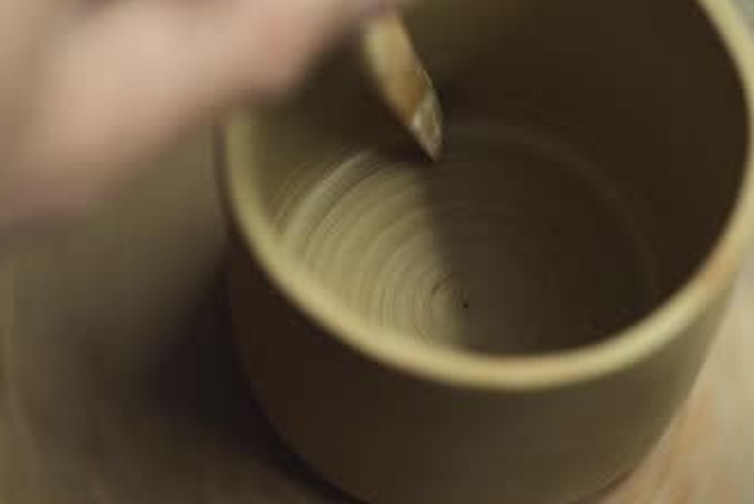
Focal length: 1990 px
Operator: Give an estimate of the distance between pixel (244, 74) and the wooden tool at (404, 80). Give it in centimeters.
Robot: 9.1 cm.
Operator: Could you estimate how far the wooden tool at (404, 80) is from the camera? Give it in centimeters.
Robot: 37.6 cm.
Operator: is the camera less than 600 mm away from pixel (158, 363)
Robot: Yes.
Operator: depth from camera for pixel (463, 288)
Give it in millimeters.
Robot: 419 mm.
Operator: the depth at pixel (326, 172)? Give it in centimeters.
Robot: 42.2 cm.
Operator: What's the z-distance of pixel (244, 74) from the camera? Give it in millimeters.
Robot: 287 mm.
